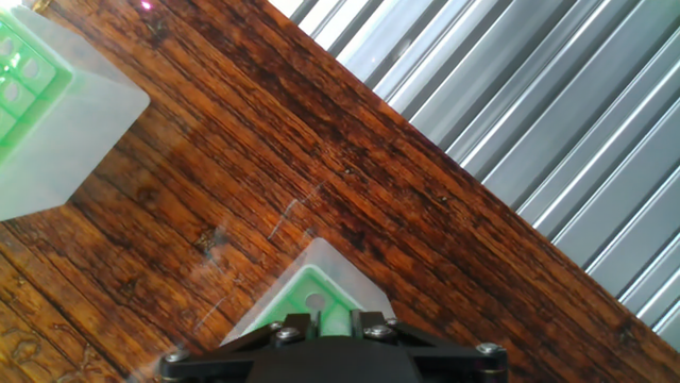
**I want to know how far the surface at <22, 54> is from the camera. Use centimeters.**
Around 26 centimeters.

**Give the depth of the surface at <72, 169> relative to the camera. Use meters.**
The camera is 0.36 meters from the surface at <72, 169>.

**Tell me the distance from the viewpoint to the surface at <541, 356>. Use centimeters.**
I'd say 41 centimeters.

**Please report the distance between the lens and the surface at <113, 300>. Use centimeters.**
41 centimeters or so.

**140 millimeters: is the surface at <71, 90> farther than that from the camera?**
yes

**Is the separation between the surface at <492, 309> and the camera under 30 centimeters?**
no

